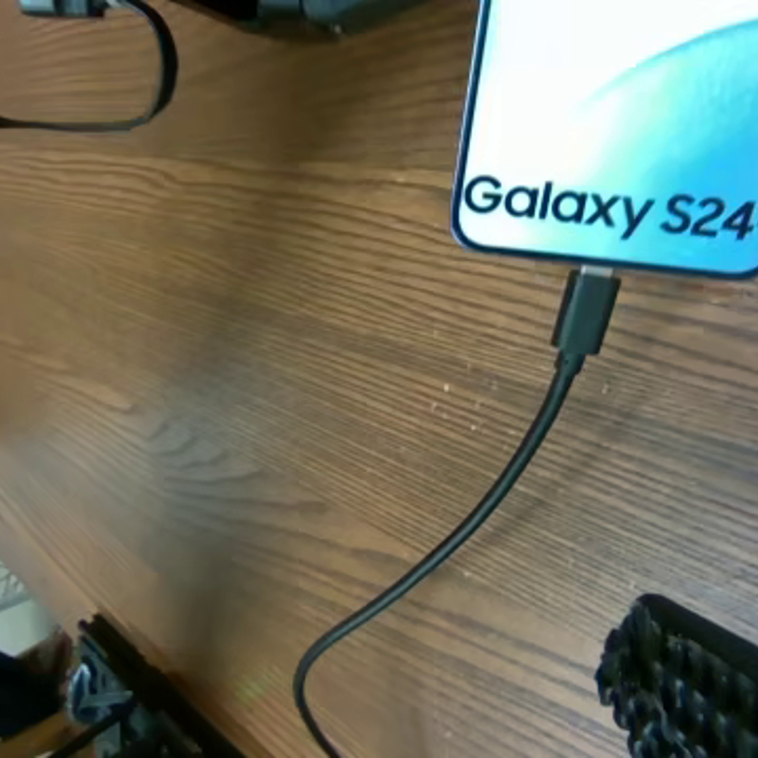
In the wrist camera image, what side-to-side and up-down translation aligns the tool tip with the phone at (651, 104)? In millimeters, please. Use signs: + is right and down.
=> [+78, -64]
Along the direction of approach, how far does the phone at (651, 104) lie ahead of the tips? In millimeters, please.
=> 89
